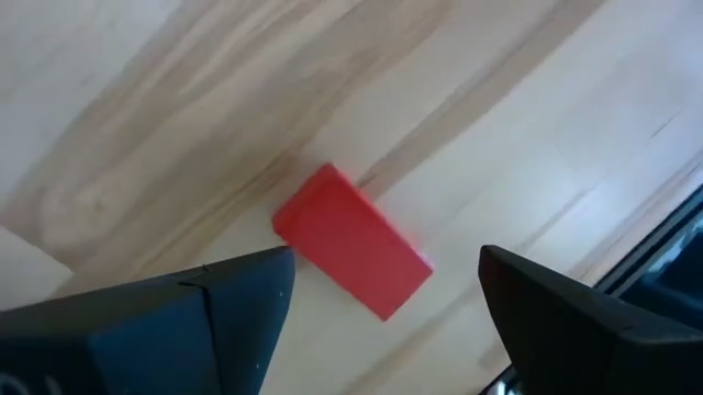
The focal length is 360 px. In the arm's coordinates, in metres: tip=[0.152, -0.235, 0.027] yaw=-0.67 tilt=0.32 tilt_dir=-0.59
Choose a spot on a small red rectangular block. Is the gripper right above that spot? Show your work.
Small red rectangular block: pixel (352, 244)
Going straight down, the gripper lands at: (358, 229)
Gap right in the picture: about -0.003 m
Gap up in the picture: about -0.006 m
Picture right, in the arm's axes = (cos(yaw), sin(yaw)) = (cos(-0.67), sin(-0.67)) = (0.784, -0.621)
Picture up, in the arm's axes = (-sin(yaw), cos(yaw)) = (0.621, 0.784)
Move = gap right * picture right + gap up * picture up = -0.003 * (0.784, -0.621) + (-0.006) * (0.621, 0.784) = (-0.006, -0.003) m
Target = tip + move = (0.152, -0.235) + (-0.006, -0.003) = (0.146, -0.238) m
Length of the move = sqrt((-0.006)^2 + (-0.003)^2) = 0.007 m
Lined up (within 0.02 m)? 0.007 < 0.02, so yes
